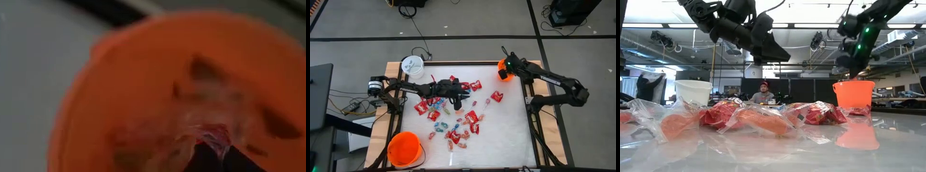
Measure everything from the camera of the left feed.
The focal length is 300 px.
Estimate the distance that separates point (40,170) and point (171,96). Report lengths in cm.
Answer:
11.2 centimetres
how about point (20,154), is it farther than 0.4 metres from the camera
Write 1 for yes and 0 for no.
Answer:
0
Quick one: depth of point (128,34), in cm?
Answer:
14.2 centimetres
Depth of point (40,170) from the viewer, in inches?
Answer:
8.8 inches
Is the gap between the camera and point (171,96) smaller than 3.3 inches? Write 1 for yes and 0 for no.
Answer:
0
